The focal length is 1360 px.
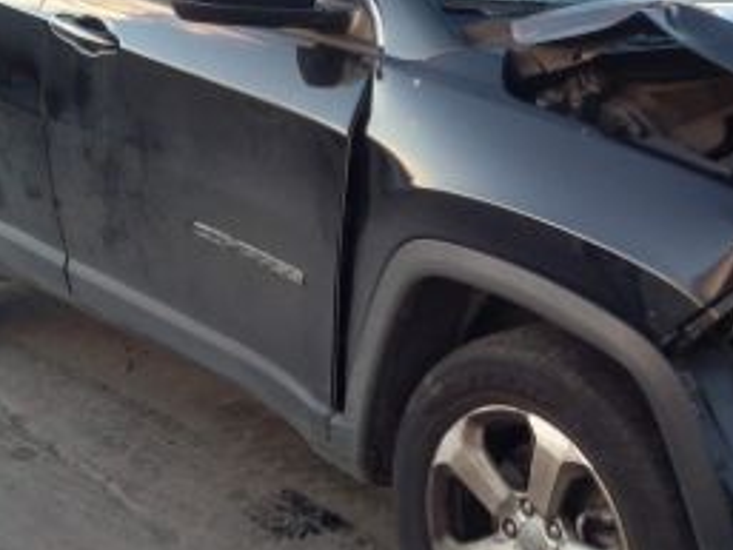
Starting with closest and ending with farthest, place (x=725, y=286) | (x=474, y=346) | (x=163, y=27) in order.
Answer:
(x=725, y=286)
(x=474, y=346)
(x=163, y=27)

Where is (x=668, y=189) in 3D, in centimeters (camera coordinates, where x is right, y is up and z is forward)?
(53, 15, 233)

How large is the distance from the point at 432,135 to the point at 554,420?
632 mm

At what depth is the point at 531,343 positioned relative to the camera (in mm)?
2579

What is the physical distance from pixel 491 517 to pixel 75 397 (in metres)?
2.00

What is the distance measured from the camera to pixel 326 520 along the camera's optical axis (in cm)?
363

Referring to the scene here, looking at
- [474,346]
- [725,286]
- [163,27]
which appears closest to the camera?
[725,286]

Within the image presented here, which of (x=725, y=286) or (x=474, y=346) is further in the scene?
(x=474, y=346)

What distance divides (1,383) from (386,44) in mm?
2200

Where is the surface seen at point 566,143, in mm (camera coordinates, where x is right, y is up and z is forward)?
(369, 243, 2493)

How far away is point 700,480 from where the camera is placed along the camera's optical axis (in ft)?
7.31

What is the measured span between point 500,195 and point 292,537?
134cm

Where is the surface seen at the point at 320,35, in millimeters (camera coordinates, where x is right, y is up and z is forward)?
(-98, 523, 2990)

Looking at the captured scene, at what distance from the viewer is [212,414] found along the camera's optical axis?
168 inches

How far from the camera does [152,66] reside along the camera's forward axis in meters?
3.42

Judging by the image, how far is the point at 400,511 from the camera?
2.92m

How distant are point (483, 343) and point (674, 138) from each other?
557mm

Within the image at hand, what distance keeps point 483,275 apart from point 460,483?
1.55ft

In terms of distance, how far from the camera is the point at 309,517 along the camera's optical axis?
12.0 feet

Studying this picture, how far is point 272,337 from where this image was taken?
10.6ft

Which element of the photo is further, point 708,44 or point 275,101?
point 275,101

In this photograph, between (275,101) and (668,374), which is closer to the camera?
(668,374)

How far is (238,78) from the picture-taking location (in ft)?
10.4
